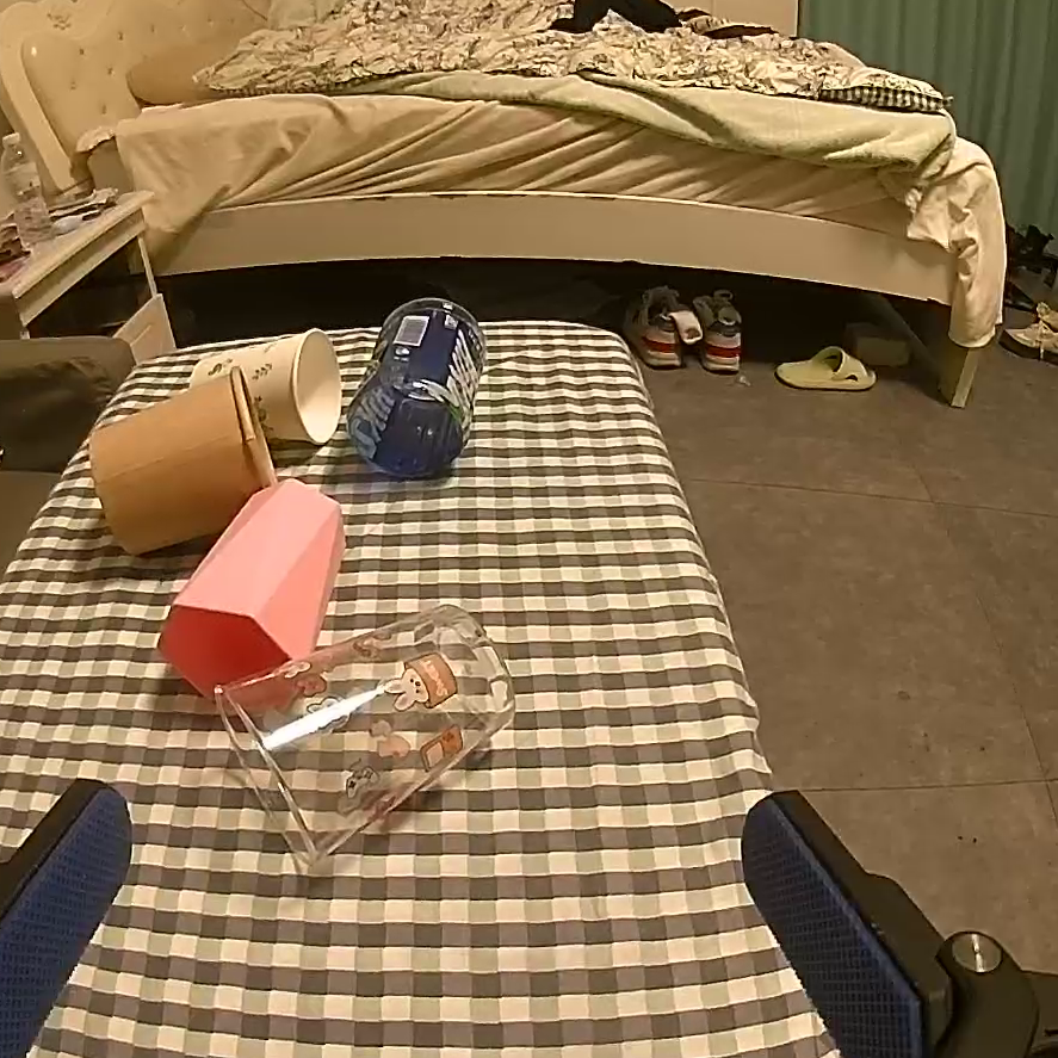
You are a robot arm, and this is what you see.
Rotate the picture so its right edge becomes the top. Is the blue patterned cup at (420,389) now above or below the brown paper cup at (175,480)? above
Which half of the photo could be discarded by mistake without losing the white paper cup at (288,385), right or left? right
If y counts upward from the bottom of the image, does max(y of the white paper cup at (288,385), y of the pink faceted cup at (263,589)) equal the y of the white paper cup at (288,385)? yes
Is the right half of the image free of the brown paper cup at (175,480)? yes
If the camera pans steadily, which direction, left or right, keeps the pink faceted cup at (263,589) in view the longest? left
